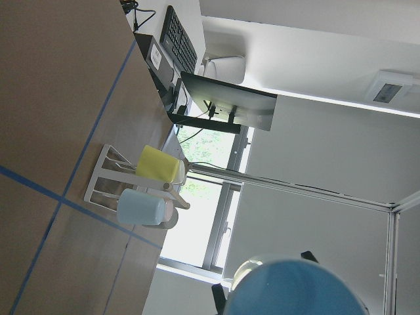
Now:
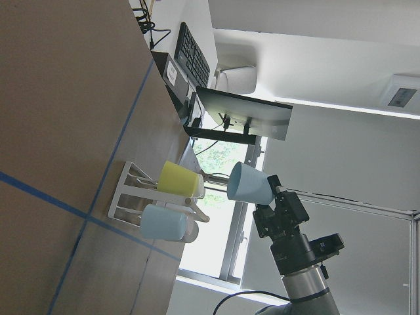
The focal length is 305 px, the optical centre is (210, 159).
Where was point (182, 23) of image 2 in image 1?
[169, 7]
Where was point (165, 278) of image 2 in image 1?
[145, 265]
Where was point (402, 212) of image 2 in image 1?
[381, 204]
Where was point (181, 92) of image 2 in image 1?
[165, 78]
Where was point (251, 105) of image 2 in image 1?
[236, 93]
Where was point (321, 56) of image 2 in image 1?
[310, 49]
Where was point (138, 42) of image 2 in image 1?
[120, 22]
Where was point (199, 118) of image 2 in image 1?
[185, 106]
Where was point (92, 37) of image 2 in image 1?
[67, 11]
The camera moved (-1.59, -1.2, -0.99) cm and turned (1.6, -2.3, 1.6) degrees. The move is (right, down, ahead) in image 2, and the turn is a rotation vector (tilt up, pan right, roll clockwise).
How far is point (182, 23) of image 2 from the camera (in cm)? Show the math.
In image 1: (169, 7)
Lens distortion: small
Corrected for the turn = (169, 7) rotated by (-1.6, 2.3, -1.6) degrees = (178, 19)
Parallax in x = 178 - 182 = -4 px, too small to triangulate
Depth ~ 112.8 cm
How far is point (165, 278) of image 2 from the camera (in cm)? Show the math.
In image 1: (145, 265)
Lens distortion: small
Corrected for the turn = (145, 265) rotated by (-1.6, 2.3, -1.6) degrees = (160, 275)
Parallax in x = 160 - 165 = -5 px, too small to triangulate
Depth ~ 113.7 cm
